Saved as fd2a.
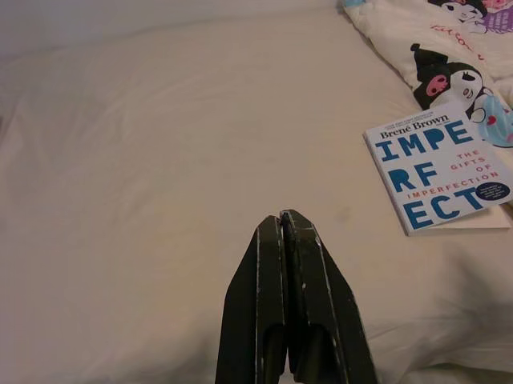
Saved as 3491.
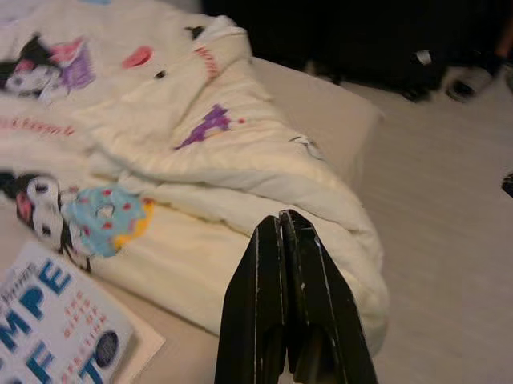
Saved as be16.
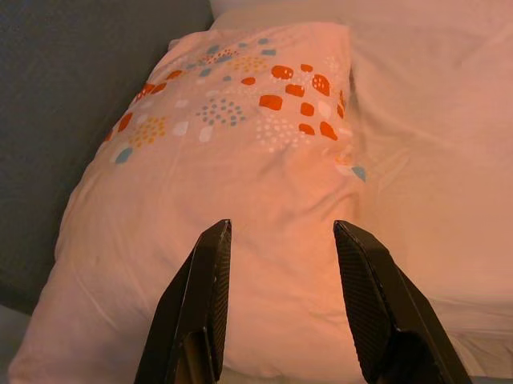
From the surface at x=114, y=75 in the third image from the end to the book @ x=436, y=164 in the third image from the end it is 70.7 centimeters.
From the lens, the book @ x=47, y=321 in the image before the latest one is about 37.6 centimeters away.
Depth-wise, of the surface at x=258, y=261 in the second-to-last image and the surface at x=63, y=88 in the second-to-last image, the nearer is the surface at x=258, y=261 in the second-to-last image.
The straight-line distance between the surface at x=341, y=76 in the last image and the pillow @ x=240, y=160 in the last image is 28.6 centimeters.
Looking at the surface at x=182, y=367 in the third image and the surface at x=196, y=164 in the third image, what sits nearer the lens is the surface at x=182, y=367 in the third image.
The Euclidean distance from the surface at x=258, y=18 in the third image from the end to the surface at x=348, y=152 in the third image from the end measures 54.9 centimeters.
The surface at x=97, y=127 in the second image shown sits 49.3 centimeters from the camera.
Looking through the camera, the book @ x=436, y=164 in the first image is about 46.9 centimeters away.
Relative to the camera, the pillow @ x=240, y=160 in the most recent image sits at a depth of 35.8 centimeters.
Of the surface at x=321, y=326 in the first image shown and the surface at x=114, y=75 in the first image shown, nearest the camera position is the surface at x=321, y=326 in the first image shown.
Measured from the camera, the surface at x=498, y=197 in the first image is 40.8 centimeters away.
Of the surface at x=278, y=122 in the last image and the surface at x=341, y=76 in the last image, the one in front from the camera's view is the surface at x=278, y=122 in the last image.
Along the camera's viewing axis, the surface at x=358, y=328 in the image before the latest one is 6.7 centimeters out.
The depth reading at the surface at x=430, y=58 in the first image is 62.3 centimeters.
